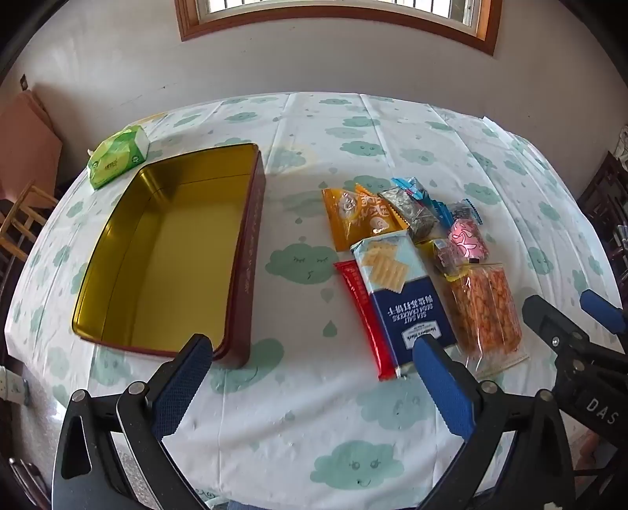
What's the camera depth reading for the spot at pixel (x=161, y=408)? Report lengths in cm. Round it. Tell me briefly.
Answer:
Roughly 6 centimetres.
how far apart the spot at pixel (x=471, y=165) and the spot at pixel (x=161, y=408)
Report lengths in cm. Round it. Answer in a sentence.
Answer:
They're about 47 centimetres apart.
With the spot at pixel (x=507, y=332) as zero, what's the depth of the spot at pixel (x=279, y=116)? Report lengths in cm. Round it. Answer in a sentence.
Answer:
The gap is 25 centimetres.
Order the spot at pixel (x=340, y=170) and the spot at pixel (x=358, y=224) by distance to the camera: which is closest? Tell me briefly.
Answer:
The spot at pixel (x=358, y=224), by the look of it.
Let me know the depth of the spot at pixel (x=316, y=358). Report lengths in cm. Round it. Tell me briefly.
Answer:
18 centimetres.
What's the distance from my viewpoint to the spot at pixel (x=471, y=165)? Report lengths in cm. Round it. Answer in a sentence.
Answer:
The camera is 32 centimetres from the spot at pixel (x=471, y=165).
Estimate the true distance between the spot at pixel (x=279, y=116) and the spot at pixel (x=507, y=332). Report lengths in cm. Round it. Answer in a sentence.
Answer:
That's roughly 47 centimetres.
